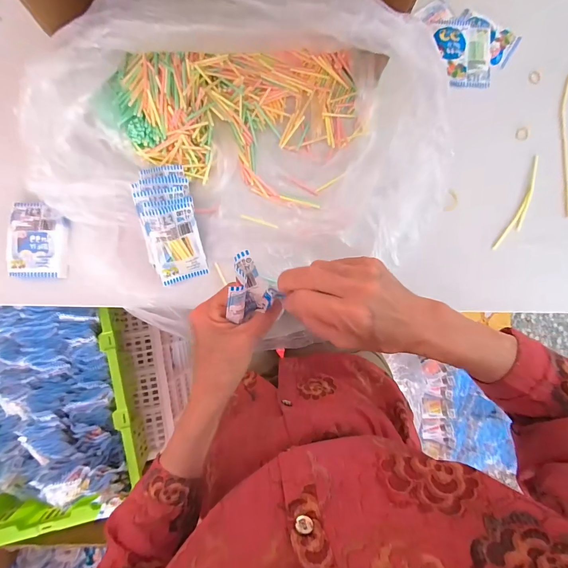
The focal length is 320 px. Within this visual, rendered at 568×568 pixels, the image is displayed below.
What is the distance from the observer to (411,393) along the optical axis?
955 millimetres

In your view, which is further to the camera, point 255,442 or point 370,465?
point 255,442

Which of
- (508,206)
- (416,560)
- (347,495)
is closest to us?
(416,560)

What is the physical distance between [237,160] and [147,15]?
18.1 cm

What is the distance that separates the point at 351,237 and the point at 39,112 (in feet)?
1.39

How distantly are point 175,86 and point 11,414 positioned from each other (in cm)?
69.8

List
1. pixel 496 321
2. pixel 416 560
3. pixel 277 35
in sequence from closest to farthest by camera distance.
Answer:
pixel 416 560 → pixel 277 35 → pixel 496 321

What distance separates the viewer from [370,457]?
11.17 inches

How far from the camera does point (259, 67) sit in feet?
1.54

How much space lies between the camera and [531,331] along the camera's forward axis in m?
1.24

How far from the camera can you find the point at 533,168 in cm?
52.1

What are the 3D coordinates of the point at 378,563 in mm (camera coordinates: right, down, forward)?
(63, 187, 214)

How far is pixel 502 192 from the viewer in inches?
20.07

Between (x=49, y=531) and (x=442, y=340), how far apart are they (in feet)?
2.49

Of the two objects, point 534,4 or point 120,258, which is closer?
point 120,258

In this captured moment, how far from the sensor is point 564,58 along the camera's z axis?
0.54m

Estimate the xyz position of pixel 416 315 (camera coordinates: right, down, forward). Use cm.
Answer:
(10.9, 2.6, 26.2)

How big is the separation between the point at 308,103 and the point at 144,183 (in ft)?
0.91

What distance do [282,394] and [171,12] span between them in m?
0.47

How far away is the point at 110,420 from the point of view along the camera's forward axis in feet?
2.04

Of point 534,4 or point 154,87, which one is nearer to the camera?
point 154,87

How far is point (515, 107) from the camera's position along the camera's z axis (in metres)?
0.53

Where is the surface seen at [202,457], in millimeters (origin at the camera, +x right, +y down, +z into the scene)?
(-83, 175, 324)
